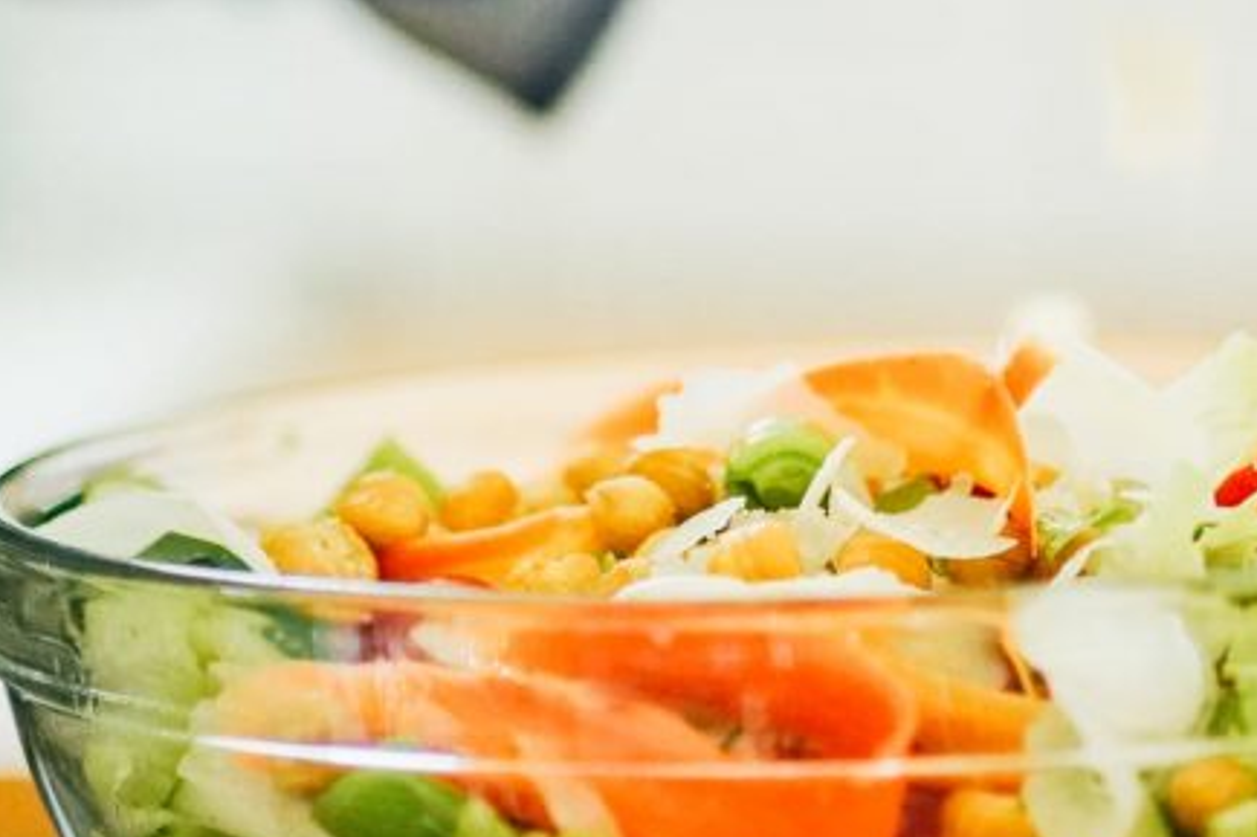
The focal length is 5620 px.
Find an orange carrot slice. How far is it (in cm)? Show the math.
Location: (635, 760)
Edges: (221, 696), (902, 803)
Span in pixels = sqrt((902 - 221)^2 + (803 - 696)^2) = 689 px
Actual span: about 8.9 cm
Distance = focal length * actual span / span in pixels = 5620 * 8.9 / 689 = 72.6 cm
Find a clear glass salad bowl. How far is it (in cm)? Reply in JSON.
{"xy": [907, 774], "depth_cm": 72.3}
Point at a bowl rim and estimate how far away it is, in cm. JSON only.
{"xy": [829, 606], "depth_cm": 71.8}
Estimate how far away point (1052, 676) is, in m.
0.72
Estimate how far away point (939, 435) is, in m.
0.83
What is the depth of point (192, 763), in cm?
75.7
